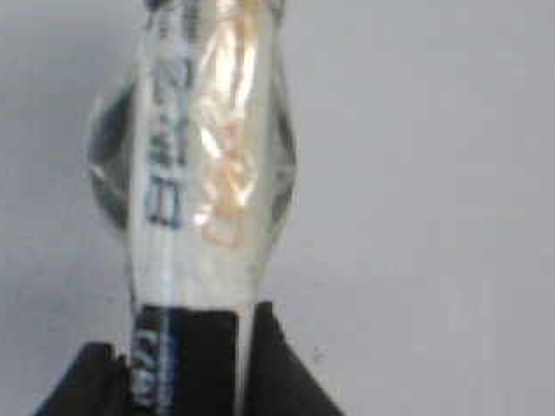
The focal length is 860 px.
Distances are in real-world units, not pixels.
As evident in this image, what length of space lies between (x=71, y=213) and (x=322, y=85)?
63 mm

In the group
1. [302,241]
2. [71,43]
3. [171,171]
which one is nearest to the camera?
[171,171]

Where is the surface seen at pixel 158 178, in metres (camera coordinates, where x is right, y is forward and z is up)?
(-0.015, 0.105, 0.004)

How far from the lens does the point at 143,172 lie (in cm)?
10.6

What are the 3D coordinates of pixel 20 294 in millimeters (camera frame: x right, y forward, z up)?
(-59, 194, -20)

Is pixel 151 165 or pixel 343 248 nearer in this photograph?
pixel 151 165

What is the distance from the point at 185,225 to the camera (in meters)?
0.104

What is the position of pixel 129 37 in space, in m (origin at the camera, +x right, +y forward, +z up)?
(-0.032, 0.182, 0.037)

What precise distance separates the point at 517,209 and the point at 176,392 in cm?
12.7

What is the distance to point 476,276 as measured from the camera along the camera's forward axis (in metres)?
0.212

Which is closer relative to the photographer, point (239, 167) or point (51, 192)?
point (239, 167)

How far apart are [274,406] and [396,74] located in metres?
0.110

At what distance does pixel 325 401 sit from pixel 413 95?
0.354ft

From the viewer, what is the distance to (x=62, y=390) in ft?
0.340

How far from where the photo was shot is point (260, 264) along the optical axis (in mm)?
109

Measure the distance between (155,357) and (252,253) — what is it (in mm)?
17

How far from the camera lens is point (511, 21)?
195 millimetres

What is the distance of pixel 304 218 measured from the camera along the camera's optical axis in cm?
20.0

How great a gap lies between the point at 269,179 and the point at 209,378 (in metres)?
0.026

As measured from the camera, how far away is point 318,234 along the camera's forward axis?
0.663ft

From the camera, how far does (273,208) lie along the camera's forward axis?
11.2cm

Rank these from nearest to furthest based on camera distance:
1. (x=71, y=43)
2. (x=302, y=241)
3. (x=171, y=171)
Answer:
(x=171, y=171)
(x=71, y=43)
(x=302, y=241)

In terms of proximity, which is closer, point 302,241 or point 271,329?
point 271,329
